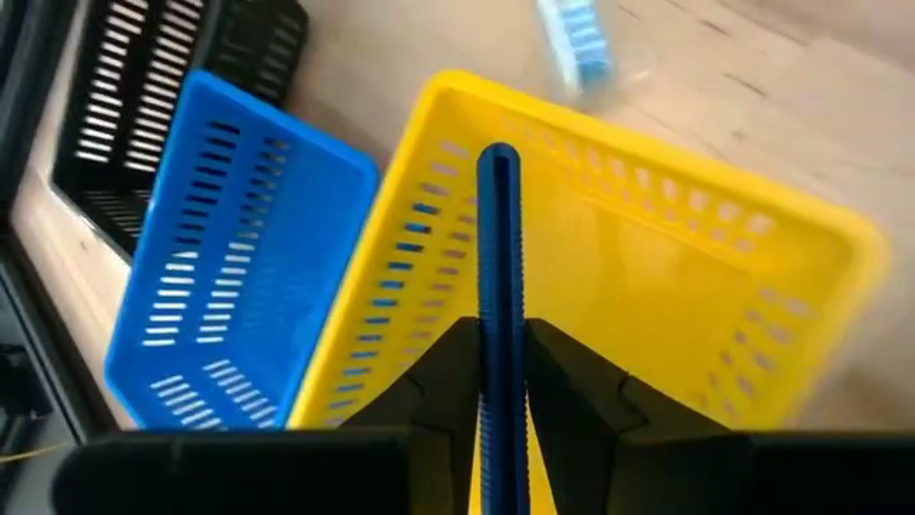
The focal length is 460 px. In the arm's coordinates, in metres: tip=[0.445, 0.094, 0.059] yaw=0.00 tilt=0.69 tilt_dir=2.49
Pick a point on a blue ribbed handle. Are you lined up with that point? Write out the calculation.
Blue ribbed handle: at (503, 419)
Spot straight below the gripper: (587, 324)
Error right in the image ≈ 0.008 m, after correcting for the viewing angle (in raw pixels, the point is left of the landing spot)
Error up in the image ≈ -0.013 m
Image right, in the arm's axes = (cos(yaw), sin(yaw)) = (cos(0.00), sin(0.00)) = (1.000, 0.000)
Image up, in the arm's axes = (-sin(yaw), cos(yaw)) = (0.000, 1.000)
Move = error right * image right + error up * image up = 0.008 * (1.000, 0.000) + (-0.013) * (0.000, 1.000) = (0.008, -0.013) m
Goal = tip + move = (0.445, 0.094) + (0.008, -0.013) = (0.453, 0.081) m
Distance to move = sqrt(0.008^2 + (-0.013)^2) = 0.015 m
Lined up (within 0.02 m)? 0.015 < 0.02, so yes
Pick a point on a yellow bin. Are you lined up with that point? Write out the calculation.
Yellow bin: at (701, 271)
Spot straight below the gripper: (587, 324)
Error right in the image ≈ 0.036 m
Error up in the image ≈ 0.018 m
Image right, in the arm's axes = (cos(yaw), sin(yaw)) = (cos(0.00), sin(0.00)) = (1.000, 0.000)
Image up, in the arm's axes = (-sin(yaw), cos(yaw)) = (0.000, 1.000)
Move = error right * image right + error up * image up = 0.036 * (1.000, 0.000) + 0.018 * (0.000, 1.000) = (0.036, 0.018) m
Goal = tip + move = (0.445, 0.094) + (0.036, 0.018) = (0.481, 0.112) m
Distance to move = sqrt(0.036^2 + 0.018^2) = 0.040 m
Lined up (within 0.02 m)? 0.040 >= 0.02, so no
